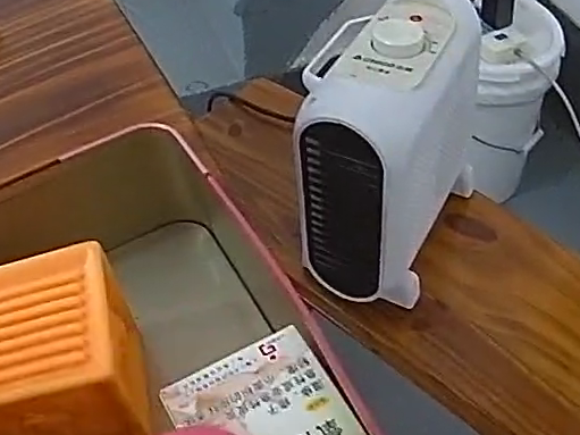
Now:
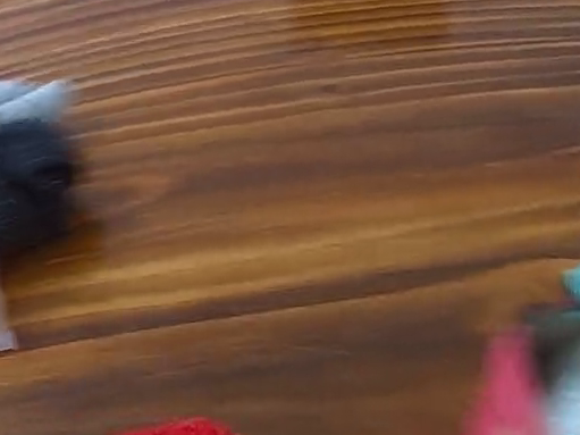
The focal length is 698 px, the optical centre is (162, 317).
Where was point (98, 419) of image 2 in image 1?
out of view
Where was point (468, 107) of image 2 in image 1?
out of view
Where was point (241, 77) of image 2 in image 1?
out of view
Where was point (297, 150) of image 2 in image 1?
out of view
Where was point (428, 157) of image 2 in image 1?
out of view
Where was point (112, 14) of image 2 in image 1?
out of view
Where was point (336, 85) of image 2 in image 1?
out of view
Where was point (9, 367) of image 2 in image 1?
out of view
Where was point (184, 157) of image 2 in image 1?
out of view
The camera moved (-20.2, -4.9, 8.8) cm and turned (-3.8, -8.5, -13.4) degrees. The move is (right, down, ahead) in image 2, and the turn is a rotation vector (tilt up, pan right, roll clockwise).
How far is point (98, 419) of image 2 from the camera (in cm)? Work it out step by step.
Same point in image 1: out of view, so can't triangulate
Depth ~ 25.4 cm
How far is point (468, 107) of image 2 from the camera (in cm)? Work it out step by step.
Same point in image 1: out of view, so can't triangulate
Depth ~ 30.7 cm
